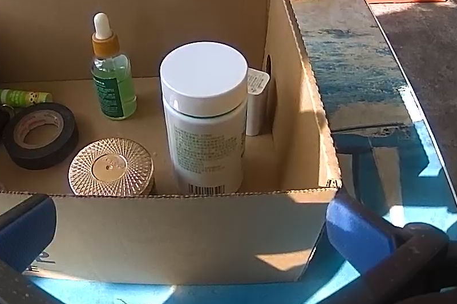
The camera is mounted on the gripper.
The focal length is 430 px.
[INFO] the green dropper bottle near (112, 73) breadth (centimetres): 3.2
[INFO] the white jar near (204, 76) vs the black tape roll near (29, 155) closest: white jar
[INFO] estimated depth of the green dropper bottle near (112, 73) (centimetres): 34.5
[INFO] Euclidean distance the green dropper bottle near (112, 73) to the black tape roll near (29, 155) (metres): 0.097
